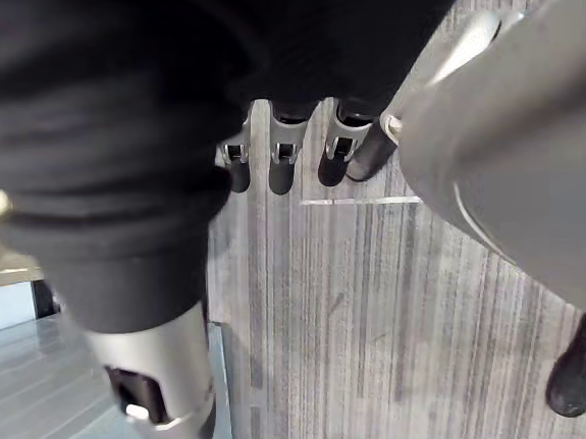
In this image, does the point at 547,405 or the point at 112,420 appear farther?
the point at 547,405

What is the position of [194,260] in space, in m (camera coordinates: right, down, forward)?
(-0.020, 0.008, 0.060)

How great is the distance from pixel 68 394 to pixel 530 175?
546 millimetres

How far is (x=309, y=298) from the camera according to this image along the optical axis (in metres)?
0.61

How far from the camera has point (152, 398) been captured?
6.1cm

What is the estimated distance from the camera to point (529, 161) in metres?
0.12

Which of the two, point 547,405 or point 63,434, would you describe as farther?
point 547,405

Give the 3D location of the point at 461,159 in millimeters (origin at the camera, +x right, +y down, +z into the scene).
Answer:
(85, -30, 163)

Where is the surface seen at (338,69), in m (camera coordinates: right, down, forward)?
(0.011, -0.035, 0.074)

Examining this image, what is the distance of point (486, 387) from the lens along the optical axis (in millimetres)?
541

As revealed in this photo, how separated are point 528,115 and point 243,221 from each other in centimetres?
55.6

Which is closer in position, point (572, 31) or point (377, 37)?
point (377, 37)

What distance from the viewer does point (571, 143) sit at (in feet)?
0.33

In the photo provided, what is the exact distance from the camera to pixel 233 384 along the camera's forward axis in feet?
2.18

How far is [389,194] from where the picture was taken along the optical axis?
1.838 feet

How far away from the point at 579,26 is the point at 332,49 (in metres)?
0.09

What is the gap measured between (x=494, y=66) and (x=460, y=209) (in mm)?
70

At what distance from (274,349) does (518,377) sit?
434 mm

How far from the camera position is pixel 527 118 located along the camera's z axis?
0.12m

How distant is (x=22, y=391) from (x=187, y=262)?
55.3cm

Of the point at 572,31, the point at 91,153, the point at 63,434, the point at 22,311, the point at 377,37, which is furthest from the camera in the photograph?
the point at 22,311

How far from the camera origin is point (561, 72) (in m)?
0.10

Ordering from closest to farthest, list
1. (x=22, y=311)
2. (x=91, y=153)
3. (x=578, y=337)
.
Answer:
1. (x=91, y=153)
2. (x=578, y=337)
3. (x=22, y=311)
